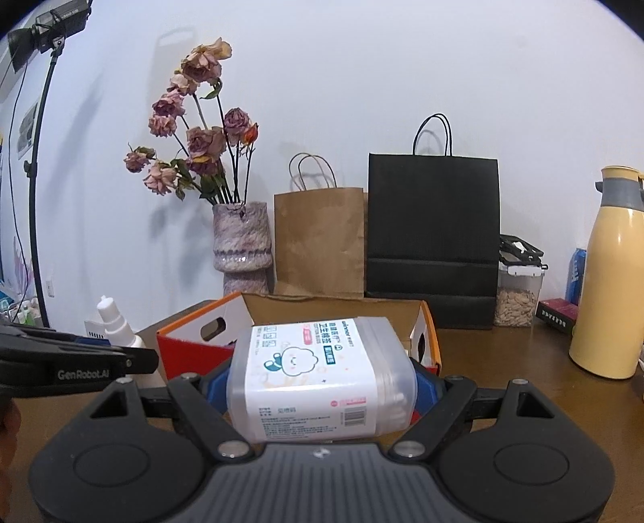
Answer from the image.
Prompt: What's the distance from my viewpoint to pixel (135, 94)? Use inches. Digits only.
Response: 27.8

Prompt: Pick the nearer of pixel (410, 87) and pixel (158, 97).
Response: pixel (410, 87)

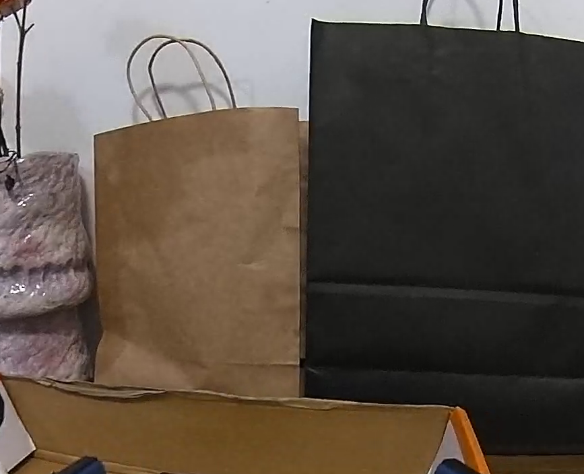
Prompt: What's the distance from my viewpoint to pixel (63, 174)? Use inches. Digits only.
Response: 16.8

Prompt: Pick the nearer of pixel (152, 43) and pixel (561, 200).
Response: pixel (561, 200)

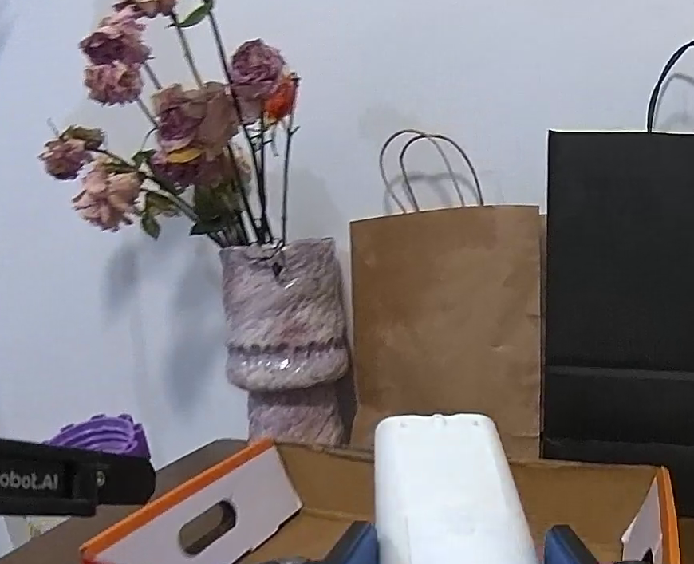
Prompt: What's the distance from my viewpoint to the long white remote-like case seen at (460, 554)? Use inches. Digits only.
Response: 4.6

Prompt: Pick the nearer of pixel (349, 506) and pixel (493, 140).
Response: pixel (349, 506)

